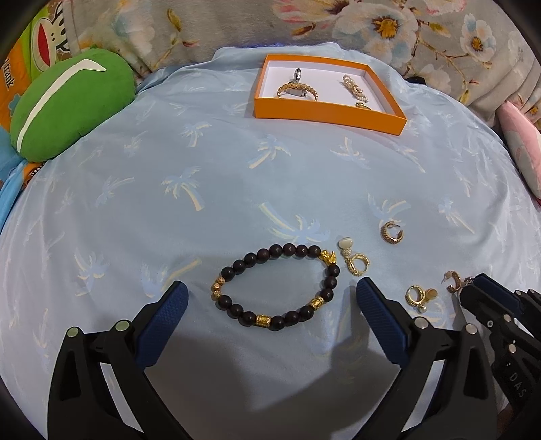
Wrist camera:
camera depth of the point at column 309, row 53 (centimeters): 31
sensor-to-point at column 204, row 248 distance (centimeters): 13
the point at column 436, row 245 camera range (centimeters): 13
